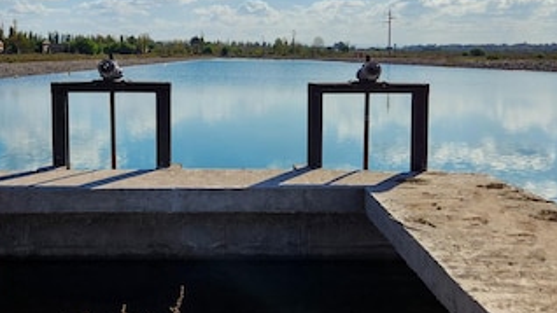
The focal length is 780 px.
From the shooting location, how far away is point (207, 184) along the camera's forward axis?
9723 millimetres

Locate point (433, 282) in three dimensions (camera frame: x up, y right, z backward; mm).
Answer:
(-1056, 1298, -6604)

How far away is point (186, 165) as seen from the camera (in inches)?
759

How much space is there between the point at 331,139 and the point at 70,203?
16.2 m

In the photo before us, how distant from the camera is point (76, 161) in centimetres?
1853

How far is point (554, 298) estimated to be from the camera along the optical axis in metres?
5.49

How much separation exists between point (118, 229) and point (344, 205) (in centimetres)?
291

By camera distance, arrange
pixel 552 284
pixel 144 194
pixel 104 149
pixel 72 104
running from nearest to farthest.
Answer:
pixel 552 284, pixel 144 194, pixel 104 149, pixel 72 104

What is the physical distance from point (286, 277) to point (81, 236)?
2673mm

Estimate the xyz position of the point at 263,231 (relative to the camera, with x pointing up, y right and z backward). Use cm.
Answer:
(-97, -19, -1004)

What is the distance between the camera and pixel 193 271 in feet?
32.2

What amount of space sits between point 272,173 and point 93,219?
2447mm

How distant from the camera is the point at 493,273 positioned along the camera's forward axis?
6141 millimetres

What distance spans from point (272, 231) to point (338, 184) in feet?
3.50

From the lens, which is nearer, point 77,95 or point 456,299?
point 456,299

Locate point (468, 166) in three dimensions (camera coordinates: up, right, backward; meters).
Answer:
(-0.25, 4.62, -19.07)

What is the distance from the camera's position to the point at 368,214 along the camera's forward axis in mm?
9415

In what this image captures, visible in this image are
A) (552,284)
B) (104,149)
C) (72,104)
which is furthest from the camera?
(72,104)

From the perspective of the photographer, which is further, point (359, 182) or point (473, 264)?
point (359, 182)

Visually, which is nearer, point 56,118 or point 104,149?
point 56,118

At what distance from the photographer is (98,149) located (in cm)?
2105

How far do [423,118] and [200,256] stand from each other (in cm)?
370

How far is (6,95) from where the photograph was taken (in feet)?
142
